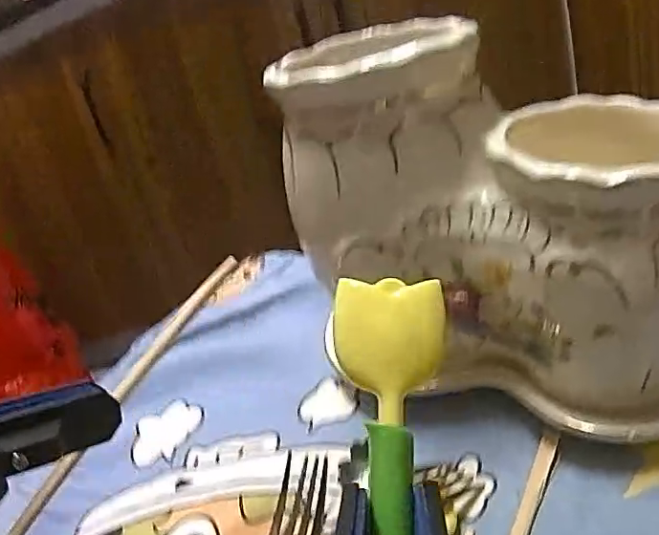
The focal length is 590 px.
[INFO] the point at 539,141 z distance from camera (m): 0.204
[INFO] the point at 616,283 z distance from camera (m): 0.161
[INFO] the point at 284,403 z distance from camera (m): 0.284
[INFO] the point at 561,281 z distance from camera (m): 0.171
